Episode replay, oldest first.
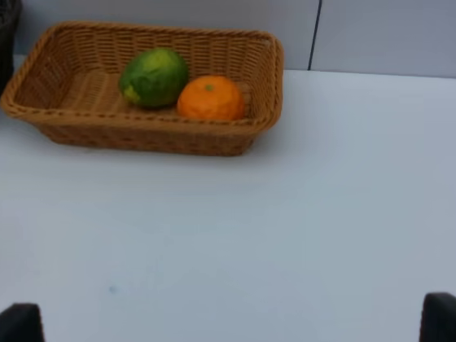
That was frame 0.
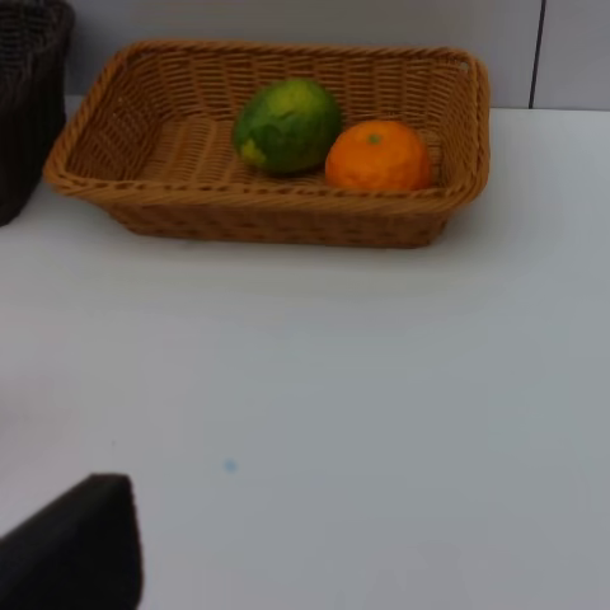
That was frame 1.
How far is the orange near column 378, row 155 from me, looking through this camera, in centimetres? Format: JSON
{"estimate_cm": 52.3}

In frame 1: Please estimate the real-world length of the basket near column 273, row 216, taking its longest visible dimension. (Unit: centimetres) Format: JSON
{"estimate_cm": 30.0}

